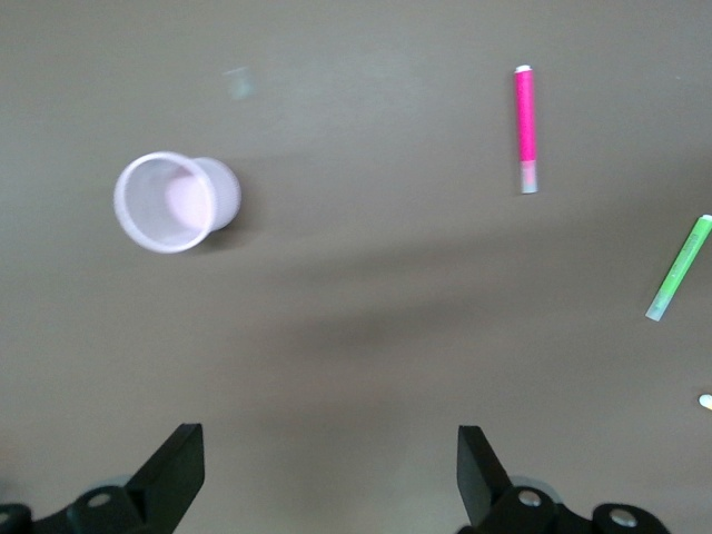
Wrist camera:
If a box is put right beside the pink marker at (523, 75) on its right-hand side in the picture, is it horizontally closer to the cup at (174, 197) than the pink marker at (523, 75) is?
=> no
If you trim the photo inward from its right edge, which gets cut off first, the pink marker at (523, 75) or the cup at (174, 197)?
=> the pink marker
